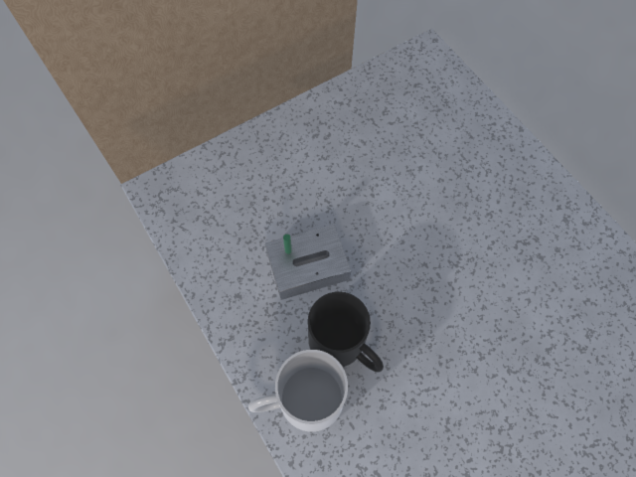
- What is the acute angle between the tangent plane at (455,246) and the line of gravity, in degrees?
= 90
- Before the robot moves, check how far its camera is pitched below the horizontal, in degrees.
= 66
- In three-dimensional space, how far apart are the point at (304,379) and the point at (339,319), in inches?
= 4
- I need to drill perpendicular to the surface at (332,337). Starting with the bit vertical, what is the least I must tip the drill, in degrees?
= 0
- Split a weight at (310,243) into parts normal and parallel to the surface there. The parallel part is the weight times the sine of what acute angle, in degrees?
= 0
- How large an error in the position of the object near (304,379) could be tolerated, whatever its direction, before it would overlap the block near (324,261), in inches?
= 4
